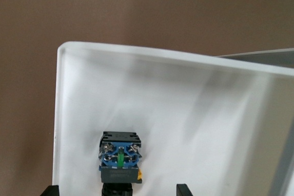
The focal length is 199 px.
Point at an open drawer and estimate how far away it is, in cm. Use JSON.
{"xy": [181, 119], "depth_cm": 19.9}
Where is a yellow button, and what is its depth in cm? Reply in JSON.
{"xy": [119, 181], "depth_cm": 18.6}
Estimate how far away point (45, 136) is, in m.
0.40
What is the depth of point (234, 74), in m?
0.18
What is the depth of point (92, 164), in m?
0.21
